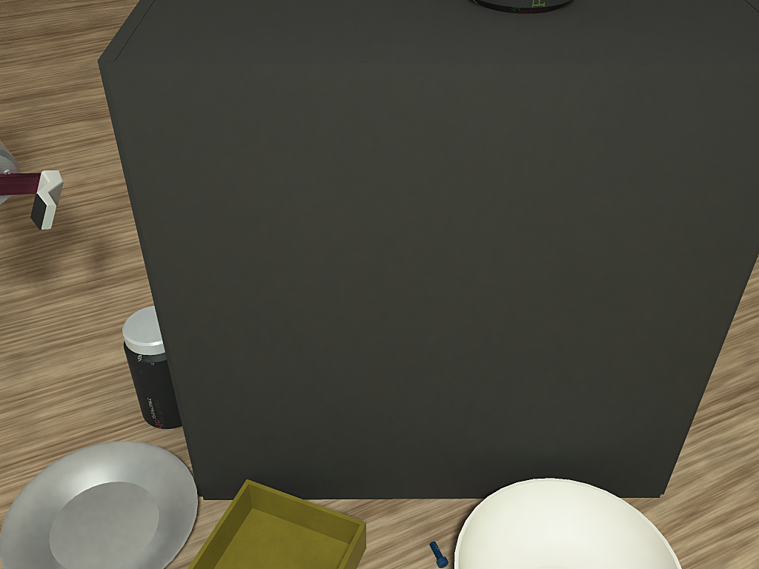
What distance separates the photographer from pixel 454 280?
0.53 m

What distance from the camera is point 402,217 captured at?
498 mm

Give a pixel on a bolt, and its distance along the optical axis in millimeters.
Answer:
(439,556), 637 millimeters

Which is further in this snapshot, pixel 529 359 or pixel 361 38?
pixel 529 359

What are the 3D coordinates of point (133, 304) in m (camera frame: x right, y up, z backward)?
(-0.290, -0.024, -0.898)

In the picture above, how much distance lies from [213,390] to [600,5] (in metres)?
0.40

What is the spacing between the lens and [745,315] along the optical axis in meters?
0.89

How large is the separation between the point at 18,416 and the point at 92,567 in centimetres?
20.8

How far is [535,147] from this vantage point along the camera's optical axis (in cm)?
46.7

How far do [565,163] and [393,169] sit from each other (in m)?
0.11

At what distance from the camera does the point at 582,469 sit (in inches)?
26.19

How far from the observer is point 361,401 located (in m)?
0.61

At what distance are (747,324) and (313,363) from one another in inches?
22.07

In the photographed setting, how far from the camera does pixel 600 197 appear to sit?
0.49 m

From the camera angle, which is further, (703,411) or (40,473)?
(703,411)

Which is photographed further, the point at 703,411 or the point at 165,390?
the point at 703,411

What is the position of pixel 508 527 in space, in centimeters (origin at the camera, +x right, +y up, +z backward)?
(10.9, -20.5, -64.3)

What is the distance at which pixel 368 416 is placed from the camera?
619mm
